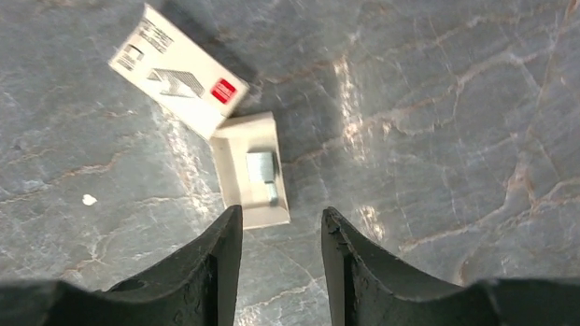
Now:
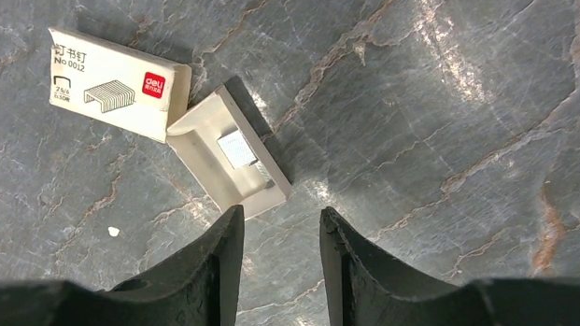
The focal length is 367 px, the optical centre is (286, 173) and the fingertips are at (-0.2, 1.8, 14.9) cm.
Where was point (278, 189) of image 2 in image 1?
[284, 210]
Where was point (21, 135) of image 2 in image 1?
[33, 74]
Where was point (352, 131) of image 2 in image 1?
[355, 184]
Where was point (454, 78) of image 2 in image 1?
[437, 172]
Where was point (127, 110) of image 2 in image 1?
[187, 101]
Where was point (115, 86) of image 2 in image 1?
[186, 77]
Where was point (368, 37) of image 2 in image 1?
[395, 122]
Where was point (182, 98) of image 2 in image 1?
[233, 108]
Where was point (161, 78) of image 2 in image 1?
[232, 88]
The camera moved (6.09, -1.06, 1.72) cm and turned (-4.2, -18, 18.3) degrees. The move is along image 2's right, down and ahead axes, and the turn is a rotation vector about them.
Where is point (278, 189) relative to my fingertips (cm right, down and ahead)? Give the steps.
Same point in image 1: (284, 210)
Lens distortion: small
Without the rotation = (284, 210) rotated by (4.2, 18, -18.3) degrees = (409, 164)
Disparity in x = 409 - 278 = 131 px
Pixels from centre = 409 - 286 = 123 px
Depth = (focal length · move right - pixels from centre · move ahead) / disparity = (367 · 6.09 - 123 · 1.72) / 131 = (2235.03 - 211.56) / 131 = 2023.47 / 131 = 15.4 cm
Right of the camera = (x - centre x) · depth / focal length = (278 - 286) · 15.4 / 367 = -0.3 cm
Down from the camera = (y - centre y) · depth / focal length = (189 - 173) · 15.4 / 367 = 0.7 cm
Offset = (right, down, depth) - fingertips = (-0.3, 0.7, 15.4) - (-0.2, 1.8, 14.9) = (-0.1, -1.1, 0.5) cm
Is that point where the fingertips would close? maybe
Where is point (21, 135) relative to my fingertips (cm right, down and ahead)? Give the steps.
Same point in image 1: (33, 74)
Lens distortion: small
Without the rotation = (33, 74) rotated by (4.2, 18, -18.3) degrees = (155, 119)
Disparity in x = 155 - 21 = 134 px
Pixels from centre = 155 - 286 = -131 px
Depth = (focal length · move right - pixels from centre · move ahead) / disparity = (367 · 6.09 - (-131) · 1.72) / 134 = (2235.03 - (-225.32)) / 134 = 2460.35 / 134 = 18.4 cm
Right of the camera ≈ -13.5 cm
Down from the camera ≈ -1.9 cm
Offset = (right, down, depth) - fingertips = (-13.5, -1.9, 18.4) - (-0.2, 1.8, 14.9) = (-13.3, -3.7, 3.5) cm
Is that point where the fingertips would close? no
